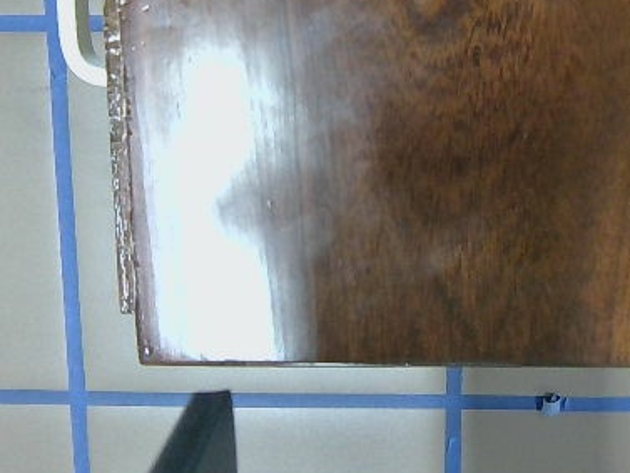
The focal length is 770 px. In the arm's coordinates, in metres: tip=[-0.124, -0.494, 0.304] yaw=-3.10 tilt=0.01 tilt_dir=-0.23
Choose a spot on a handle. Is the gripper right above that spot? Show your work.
Handle: at (84, 59)
Where the gripper would land: (447, 264)
Offset right in the image ≈ -0.139 m
Offset up in the image ≈ 0.070 m
Image right, in the arm's axes = (cos(yaw), sin(yaw)) = (cos(-3.10), sin(-3.10)) = (-0.999, -0.042)
Image up, in the arm's axes = (-sin(yaw), cos(yaw)) = (0.042, -0.999)
Move = offset right * image right + offset up * image up = -0.139 * (-0.999, -0.042) + 0.070 * (0.042, -0.999) = (0.142, -0.064) m
New position = tip + move = (-0.124, -0.494) + (0.142, -0.064) = (0.018, -0.558) m
Distance to move = sqrt(0.142^2 + (-0.064)^2) = 0.156 m
Lined up (within 0.02 m)? 0.156 >= 0.02, so no
